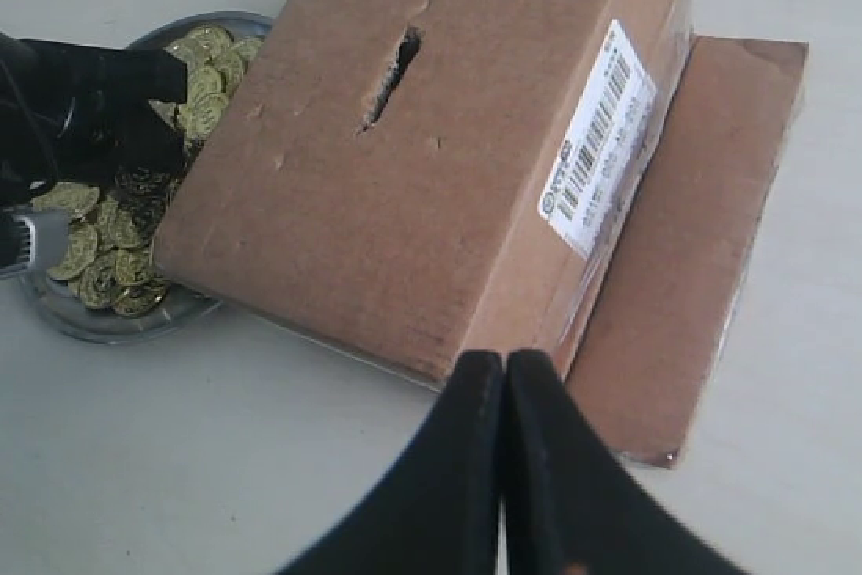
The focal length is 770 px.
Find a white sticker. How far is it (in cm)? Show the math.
Position in the image: (597, 145)
Edges: (563, 239), (638, 53)
Size in the image = sqrt((638 - 563)^2 + (239 - 53)^2) = 201 px
Real size ≈ 7.6 cm
Depth = focal length * real size / size in the image = 770 * 7.6 / 201 = 29.1 cm
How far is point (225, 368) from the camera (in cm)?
37.7
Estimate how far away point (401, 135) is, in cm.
26.7
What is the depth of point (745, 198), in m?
0.326
